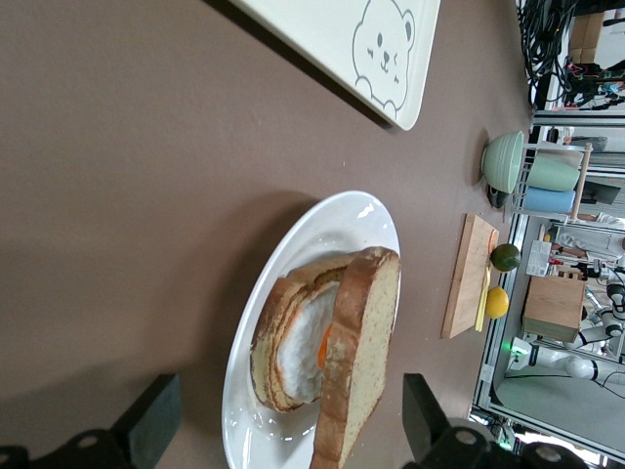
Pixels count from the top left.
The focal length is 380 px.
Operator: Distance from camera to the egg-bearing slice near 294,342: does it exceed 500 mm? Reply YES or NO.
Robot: NO.
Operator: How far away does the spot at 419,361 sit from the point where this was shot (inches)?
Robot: Around 23.6 in.
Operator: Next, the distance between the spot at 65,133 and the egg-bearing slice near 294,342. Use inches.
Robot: Around 6.5 in, point to point.
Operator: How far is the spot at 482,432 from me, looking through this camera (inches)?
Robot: 4.2 in, roughly.
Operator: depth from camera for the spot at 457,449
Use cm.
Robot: Roughly 9.8 cm from the viewpoint.
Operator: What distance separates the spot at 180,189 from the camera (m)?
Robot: Its depth is about 0.187 m.
